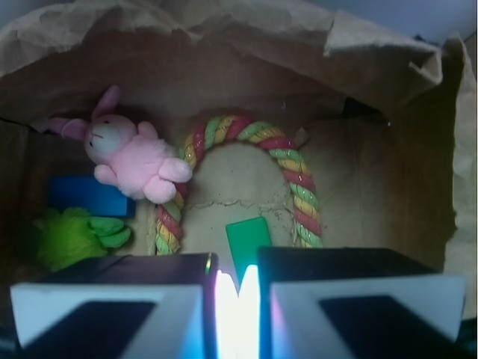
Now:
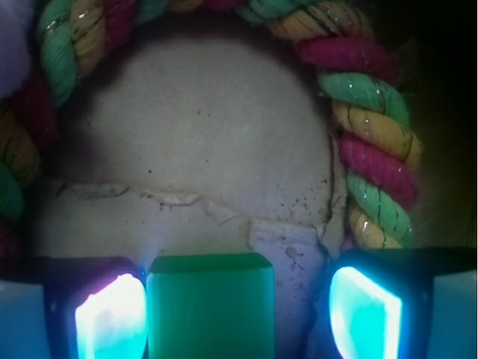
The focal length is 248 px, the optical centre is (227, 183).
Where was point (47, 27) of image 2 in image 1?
[182, 157]
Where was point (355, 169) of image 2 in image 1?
[288, 179]
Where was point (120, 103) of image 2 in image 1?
[203, 174]
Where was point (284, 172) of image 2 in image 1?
[266, 185]
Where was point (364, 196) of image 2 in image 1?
[292, 187]
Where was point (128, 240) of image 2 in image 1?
[217, 220]
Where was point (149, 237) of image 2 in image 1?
[224, 217]
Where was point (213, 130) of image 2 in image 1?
[237, 176]
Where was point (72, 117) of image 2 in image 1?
[188, 183]
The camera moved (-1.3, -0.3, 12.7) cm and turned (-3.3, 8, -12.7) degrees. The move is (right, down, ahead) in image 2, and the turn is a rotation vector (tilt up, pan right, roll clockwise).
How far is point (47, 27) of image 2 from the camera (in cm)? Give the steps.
Match in image 1: (182, 157)
Lens distortion: too large to triangulate
Depth ≈ 5.2 cm
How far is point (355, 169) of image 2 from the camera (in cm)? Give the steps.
Match in image 1: (288, 179)
Lens distortion: small
With the camera's turn undone = (288, 179) rotated by (3.3, -8, 12.7) degrees = (254, 174)
Shift in x = 254 - 355 = -101 px
Pixels from centre = 254 - 227 = 27 px
Depth = (focal length × move right - pixels from centre × move ahead) / shift = (248 × (-1.3) - 27 × 12.7) / (-101) = (-322.4 - 342.9) / (-101) = -665.3 / (-101) = 6.6 cm
